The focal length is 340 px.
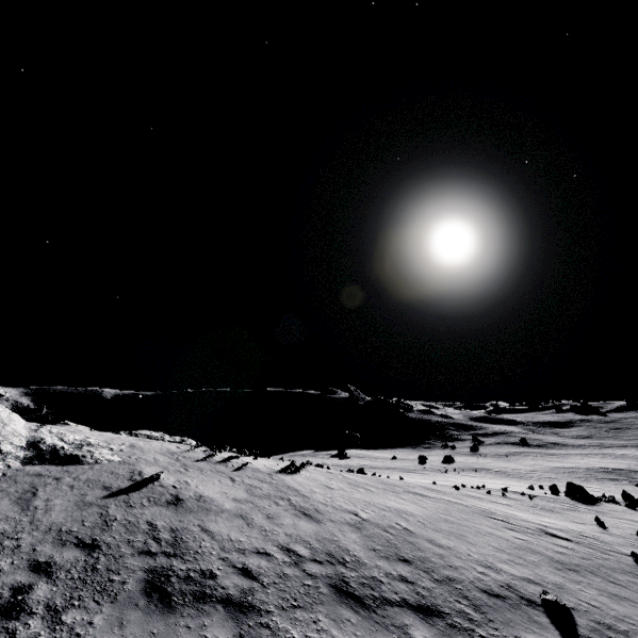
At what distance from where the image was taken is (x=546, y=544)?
13.1 metres

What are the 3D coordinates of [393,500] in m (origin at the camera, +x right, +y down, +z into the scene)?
(3.52, 8.57, 16.06)

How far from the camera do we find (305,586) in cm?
806

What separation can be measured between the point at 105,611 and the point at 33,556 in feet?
8.33

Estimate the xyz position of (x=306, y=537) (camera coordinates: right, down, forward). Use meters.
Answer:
(-0.37, 6.65, 10.44)

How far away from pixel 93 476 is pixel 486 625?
40.6 ft

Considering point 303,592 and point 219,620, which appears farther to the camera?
point 303,592

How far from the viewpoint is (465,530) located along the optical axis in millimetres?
13243

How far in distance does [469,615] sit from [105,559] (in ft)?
27.6

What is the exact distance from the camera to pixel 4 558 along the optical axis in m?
7.33

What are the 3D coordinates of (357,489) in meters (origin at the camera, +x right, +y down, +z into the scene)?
(1.89, 8.38, 16.72)

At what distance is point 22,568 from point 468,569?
11.1 meters

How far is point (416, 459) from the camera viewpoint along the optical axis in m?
58.0

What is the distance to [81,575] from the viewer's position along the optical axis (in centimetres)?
720

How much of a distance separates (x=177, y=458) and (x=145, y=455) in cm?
138

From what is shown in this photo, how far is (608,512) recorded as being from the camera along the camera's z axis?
21.3m

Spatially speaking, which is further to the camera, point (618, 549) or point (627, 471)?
point (627, 471)

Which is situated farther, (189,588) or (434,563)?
(434,563)

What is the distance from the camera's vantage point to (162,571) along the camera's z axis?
304 inches

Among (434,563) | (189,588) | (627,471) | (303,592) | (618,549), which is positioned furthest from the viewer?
(627,471)

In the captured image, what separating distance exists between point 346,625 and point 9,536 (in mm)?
7865

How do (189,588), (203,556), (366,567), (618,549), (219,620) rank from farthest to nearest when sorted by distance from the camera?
(618,549) > (366,567) > (203,556) > (189,588) > (219,620)

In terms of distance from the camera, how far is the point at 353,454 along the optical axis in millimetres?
63770
